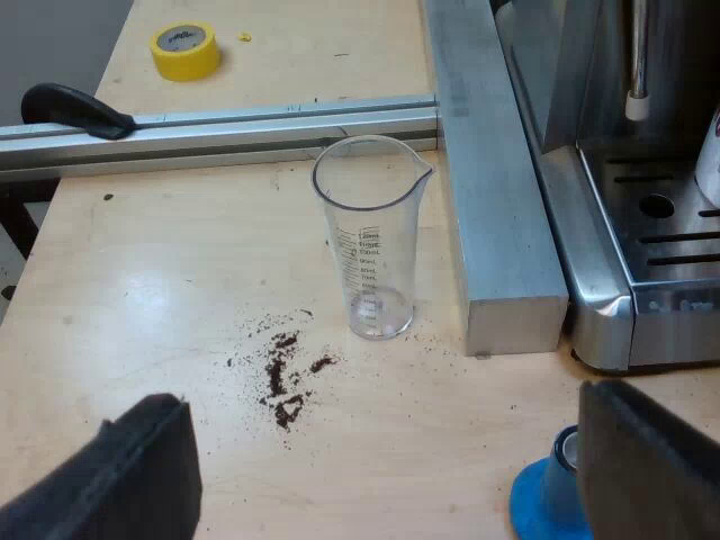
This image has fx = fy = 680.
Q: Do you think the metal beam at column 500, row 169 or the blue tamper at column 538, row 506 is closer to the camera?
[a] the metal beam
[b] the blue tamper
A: [b]
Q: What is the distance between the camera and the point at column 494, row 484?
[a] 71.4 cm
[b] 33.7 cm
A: [b]
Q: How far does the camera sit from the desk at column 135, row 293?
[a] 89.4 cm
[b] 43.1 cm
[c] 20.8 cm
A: [b]
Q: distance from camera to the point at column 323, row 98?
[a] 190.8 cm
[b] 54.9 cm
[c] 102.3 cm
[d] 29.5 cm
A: [b]
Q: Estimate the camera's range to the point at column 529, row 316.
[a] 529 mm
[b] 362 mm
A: [b]
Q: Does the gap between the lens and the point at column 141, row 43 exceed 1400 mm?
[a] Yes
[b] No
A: [b]
